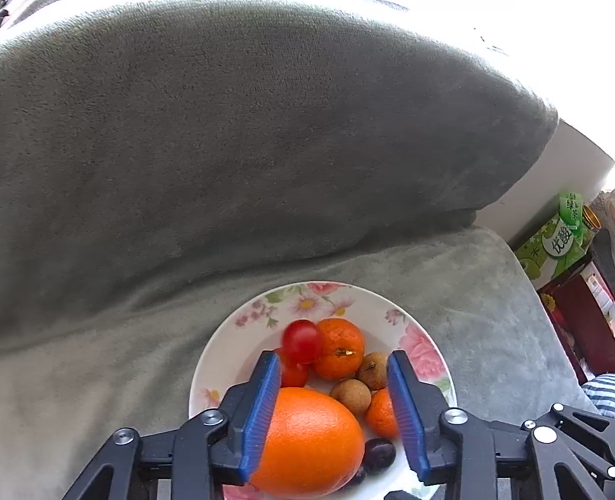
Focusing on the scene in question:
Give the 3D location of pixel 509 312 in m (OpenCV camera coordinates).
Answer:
(0.226, 0.066, 0.285)

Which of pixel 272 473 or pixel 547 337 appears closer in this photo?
pixel 272 473

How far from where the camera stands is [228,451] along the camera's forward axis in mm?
65

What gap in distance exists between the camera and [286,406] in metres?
0.137

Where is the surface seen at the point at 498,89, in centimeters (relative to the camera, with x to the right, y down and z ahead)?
(14.6, -13.3, 18.5)

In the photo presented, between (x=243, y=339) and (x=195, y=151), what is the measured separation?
0.118 m

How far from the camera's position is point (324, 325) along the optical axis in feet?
0.639

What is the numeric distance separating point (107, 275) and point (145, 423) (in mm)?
108

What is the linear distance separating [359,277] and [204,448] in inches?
8.56

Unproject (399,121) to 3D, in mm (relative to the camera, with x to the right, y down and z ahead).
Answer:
(60, -88, 188)

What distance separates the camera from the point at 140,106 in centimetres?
11.7

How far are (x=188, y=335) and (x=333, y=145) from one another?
16.0 cm

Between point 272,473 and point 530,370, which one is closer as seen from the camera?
point 272,473

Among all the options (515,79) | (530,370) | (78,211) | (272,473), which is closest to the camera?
(272,473)

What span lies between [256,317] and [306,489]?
0.112m

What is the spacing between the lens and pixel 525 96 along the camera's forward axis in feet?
0.656

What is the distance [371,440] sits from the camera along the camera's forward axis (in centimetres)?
17.2

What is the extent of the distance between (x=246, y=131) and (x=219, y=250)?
10.0cm

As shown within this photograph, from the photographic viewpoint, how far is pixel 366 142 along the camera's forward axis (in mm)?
195

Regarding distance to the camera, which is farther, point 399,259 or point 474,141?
point 399,259

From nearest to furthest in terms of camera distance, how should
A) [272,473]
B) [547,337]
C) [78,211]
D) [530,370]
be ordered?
[272,473]
[78,211]
[530,370]
[547,337]

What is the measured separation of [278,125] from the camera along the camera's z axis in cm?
16.1

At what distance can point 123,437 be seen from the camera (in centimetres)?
6.3
